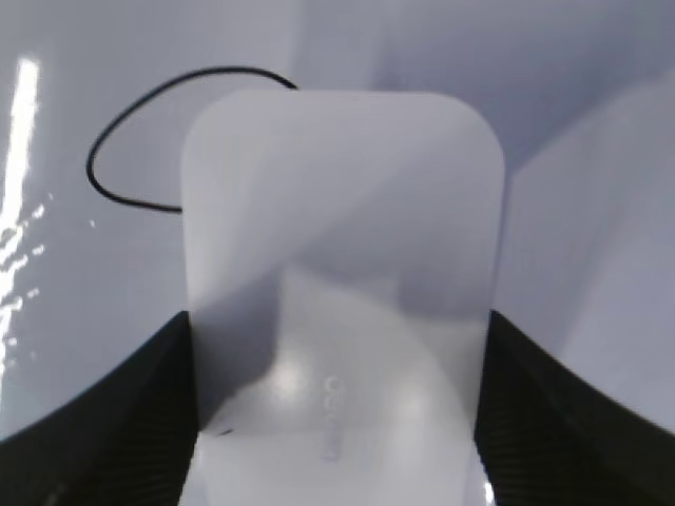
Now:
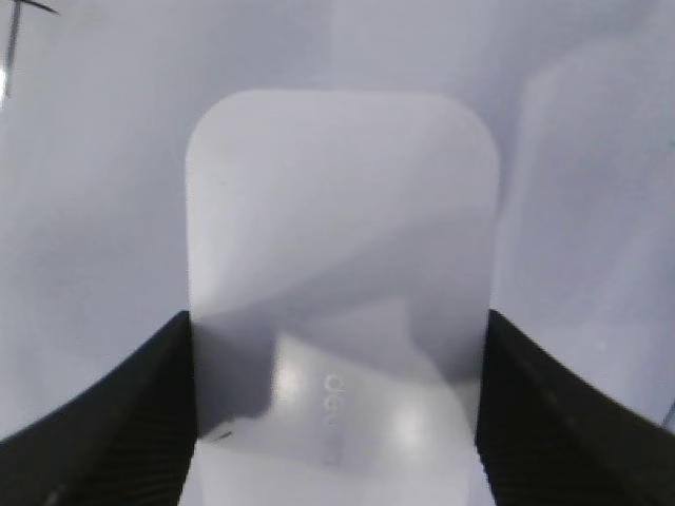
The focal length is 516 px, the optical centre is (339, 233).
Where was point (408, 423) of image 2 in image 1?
moved
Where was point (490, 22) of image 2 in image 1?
out of view
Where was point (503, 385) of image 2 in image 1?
on the gripper
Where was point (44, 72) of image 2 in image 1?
out of view
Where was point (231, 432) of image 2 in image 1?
moved
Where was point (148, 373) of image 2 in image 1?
on the gripper
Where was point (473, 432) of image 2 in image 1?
moved
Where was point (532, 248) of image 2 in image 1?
[556, 289]
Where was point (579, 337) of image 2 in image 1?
[630, 394]
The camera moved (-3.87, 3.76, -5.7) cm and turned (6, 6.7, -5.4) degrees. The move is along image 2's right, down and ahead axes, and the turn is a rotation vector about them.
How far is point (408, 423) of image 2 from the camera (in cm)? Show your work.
Match in image 1: it moved, so can't triangulate
Estimated depth ≈ 11.0 cm
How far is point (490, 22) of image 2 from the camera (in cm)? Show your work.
Match in image 1: out of view, so can't triangulate
Estimated depth ≈ 22.3 cm
